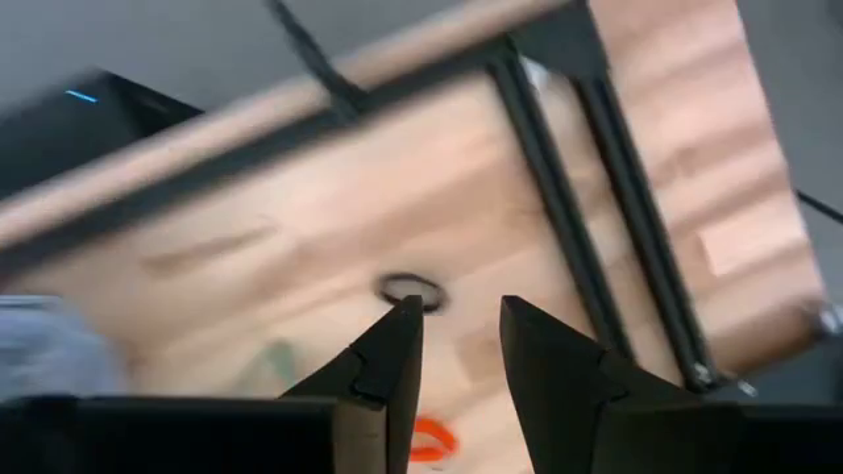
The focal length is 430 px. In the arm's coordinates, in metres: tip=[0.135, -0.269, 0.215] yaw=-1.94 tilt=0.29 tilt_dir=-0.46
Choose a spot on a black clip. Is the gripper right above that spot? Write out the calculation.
Black clip: pixel (349, 96)
Spot straight below the gripper: (427, 240)
Offset right in the image ≈ -0.059 m
Offset up in the image ≈ 0.109 m
Image right, in the arm's axes = (cos(yaw), sin(yaw)) = (cos(-1.94), sin(-1.94)) = (-0.361, -0.933)
Image up, in the arm's axes = (-sin(yaw), cos(yaw)) = (0.933, -0.361)
Move = offset right × image right + offset up × image up = -0.059 × (-0.361, -0.933) + 0.109 × (0.933, -0.361) = (0.123, 0.016) m
Target = tip + move = (0.135, -0.269) + (0.123, 0.016) = (0.258, -0.253) m
Length of the move = √(0.123² + 0.016²) = 0.124 m
Lined up (within 0.02 m)? 0.124 ≥ 0.02, so no
